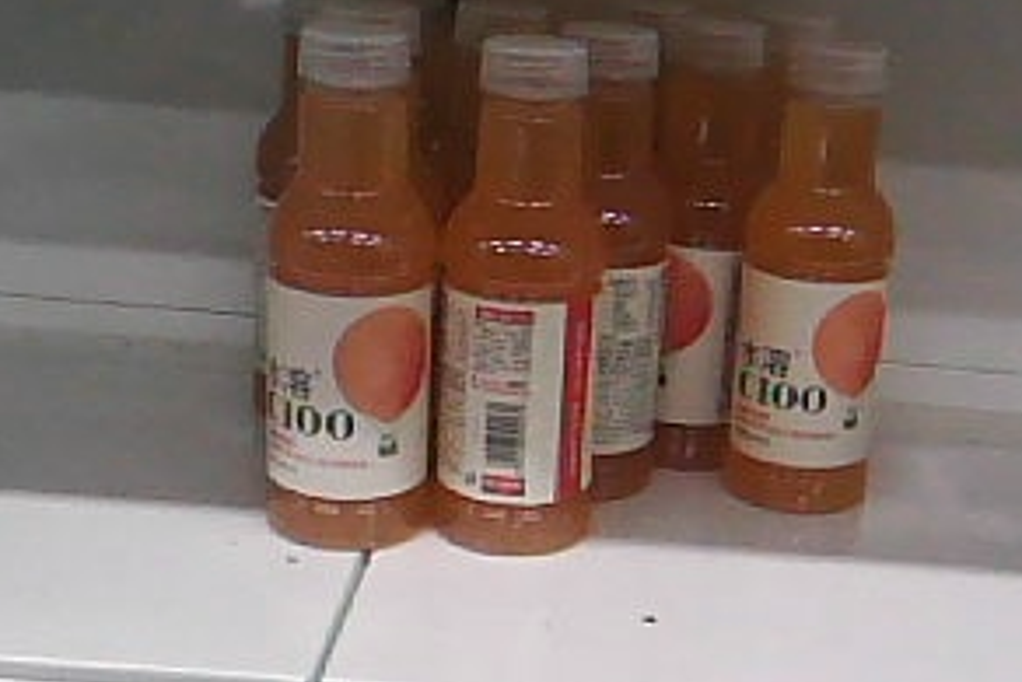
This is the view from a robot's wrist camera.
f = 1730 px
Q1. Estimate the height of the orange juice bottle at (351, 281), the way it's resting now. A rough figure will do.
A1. approximately 19 centimeters

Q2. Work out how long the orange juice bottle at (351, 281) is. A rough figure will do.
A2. approximately 20 centimeters

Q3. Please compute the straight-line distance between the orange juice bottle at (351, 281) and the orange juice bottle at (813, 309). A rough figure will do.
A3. approximately 19 centimeters

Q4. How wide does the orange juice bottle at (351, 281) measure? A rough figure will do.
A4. approximately 6 centimeters

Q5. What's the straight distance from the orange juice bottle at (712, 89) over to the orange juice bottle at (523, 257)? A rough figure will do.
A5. approximately 14 centimeters

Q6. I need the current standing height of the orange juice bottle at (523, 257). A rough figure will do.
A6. approximately 19 centimeters

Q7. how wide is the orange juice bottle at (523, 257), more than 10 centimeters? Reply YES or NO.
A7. NO

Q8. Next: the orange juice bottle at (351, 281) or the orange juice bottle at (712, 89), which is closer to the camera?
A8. the orange juice bottle at (351, 281)

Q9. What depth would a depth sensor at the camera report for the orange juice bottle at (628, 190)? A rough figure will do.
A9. approximately 69 centimeters

